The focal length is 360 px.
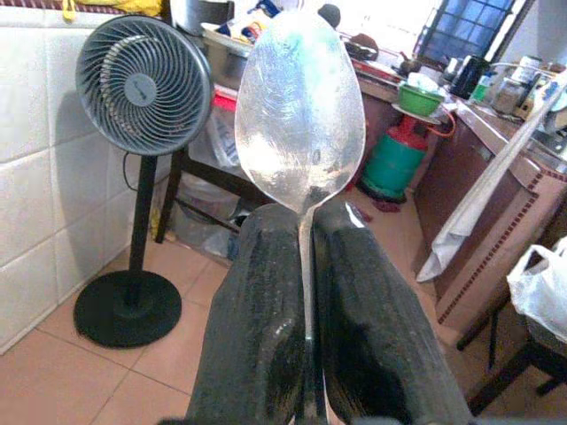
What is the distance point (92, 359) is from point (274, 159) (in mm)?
977

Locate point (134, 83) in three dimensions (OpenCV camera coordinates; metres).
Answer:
(-0.278, -0.230, 0.664)

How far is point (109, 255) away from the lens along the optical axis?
3.645ft

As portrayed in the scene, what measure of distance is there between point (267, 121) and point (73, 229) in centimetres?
95.6

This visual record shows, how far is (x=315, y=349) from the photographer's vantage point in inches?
2.74

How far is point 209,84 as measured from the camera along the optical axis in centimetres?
67.5

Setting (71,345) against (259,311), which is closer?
(259,311)

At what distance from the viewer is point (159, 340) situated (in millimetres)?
965

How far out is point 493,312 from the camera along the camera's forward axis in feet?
3.703

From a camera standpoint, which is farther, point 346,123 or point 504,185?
point 504,185

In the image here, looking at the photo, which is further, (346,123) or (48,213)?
(48,213)

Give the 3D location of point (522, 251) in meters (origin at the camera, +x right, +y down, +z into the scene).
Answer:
(0.748, 0.136, 1.122)

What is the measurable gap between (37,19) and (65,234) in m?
0.484

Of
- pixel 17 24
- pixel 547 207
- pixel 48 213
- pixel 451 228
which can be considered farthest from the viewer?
pixel 451 228

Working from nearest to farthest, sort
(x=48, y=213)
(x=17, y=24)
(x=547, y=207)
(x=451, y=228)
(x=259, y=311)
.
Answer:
(x=259, y=311) < (x=17, y=24) < (x=48, y=213) < (x=547, y=207) < (x=451, y=228)

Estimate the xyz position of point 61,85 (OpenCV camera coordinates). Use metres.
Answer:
(-0.449, -0.247, 0.720)

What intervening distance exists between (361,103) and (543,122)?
4.319 ft

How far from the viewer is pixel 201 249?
1.294 meters

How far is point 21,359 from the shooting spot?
83.4cm

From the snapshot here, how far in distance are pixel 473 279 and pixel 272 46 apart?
4.304 feet

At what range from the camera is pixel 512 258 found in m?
1.141

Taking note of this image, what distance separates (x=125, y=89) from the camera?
66.9cm

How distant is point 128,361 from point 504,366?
913 millimetres
